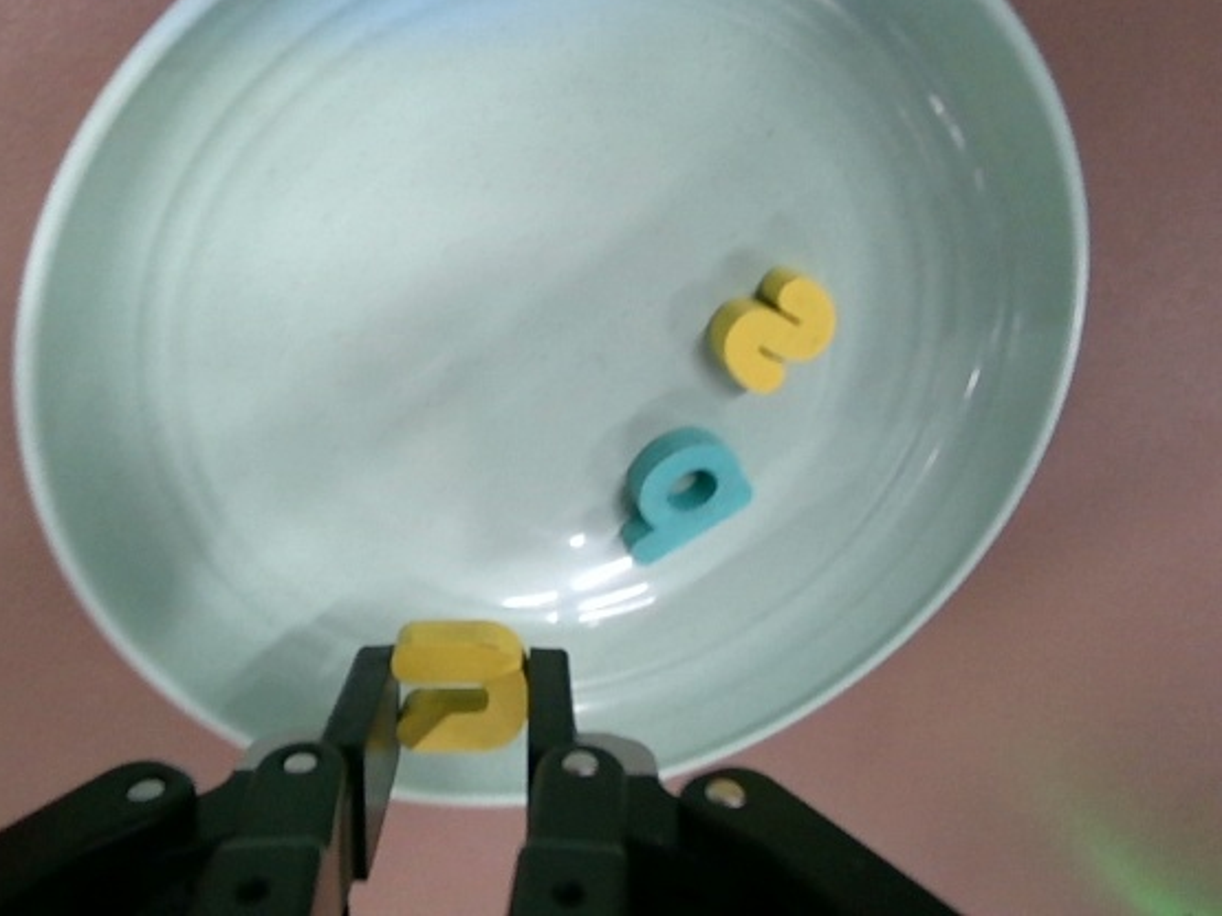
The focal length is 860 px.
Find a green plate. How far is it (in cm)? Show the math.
Pixel: (540, 300)
Edge pixels: (18, 317), (1082, 317)
Size in pixels = 1082 - 18 = 1064 px
Actual size ≈ 19.2 cm
Distance = focal length * actual size / size in pixels = 860 * 19.2 / 1064 = 15.5 cm
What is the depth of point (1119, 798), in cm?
30.4
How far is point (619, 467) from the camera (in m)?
0.193
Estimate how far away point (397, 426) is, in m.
0.178
